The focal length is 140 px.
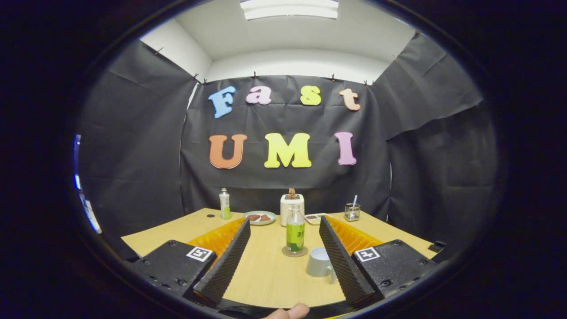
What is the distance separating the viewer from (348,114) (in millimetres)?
1081

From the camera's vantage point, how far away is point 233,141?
1002 millimetres

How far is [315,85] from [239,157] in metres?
0.988

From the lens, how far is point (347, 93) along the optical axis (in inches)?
44.27

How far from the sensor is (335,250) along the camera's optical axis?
8.4 cm

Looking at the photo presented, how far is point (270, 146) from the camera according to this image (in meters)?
1.011

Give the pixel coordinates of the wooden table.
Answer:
(266, 274)

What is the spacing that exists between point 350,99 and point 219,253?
1428 mm

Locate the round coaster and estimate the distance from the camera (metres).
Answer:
(295, 254), 0.374 metres

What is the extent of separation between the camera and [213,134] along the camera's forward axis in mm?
1009

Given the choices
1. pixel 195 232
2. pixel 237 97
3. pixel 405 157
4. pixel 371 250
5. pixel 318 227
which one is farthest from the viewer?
pixel 237 97

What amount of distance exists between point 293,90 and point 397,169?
116.5 centimetres

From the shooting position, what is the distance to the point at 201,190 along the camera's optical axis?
915mm

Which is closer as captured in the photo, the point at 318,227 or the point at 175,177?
the point at 318,227

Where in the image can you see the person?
(290, 311)

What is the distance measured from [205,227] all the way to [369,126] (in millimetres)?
1420

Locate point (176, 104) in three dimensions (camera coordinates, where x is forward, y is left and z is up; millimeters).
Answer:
(808, 918, 552)

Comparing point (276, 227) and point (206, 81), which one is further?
point (206, 81)

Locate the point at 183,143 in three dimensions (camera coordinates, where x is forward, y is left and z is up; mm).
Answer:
(910, 839, 175)

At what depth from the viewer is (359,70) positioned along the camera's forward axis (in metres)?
1.216
